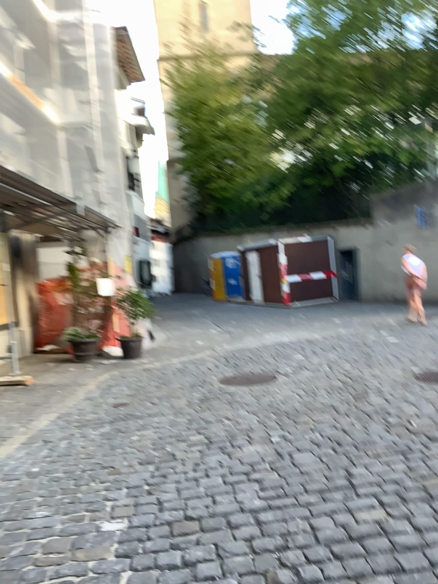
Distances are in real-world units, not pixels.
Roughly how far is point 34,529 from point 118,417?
1893mm

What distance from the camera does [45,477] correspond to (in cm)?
337

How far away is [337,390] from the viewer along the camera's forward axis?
15.8 feet

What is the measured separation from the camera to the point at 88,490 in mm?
3084

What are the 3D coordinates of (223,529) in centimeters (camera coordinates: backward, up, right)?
(-250, -125, 3)

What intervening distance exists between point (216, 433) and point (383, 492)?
1521 millimetres

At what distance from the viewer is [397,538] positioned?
2.27 metres

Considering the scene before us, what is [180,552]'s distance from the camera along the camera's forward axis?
2340 mm

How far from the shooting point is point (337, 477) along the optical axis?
9.71 feet

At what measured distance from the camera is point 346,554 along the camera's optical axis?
2188 mm

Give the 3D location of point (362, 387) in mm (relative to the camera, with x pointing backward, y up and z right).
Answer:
(-4816, -1008, 1427)

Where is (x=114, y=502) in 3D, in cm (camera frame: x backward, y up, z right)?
(-290, -128, -62)

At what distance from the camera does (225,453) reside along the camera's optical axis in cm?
348

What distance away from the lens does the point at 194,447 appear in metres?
3.66
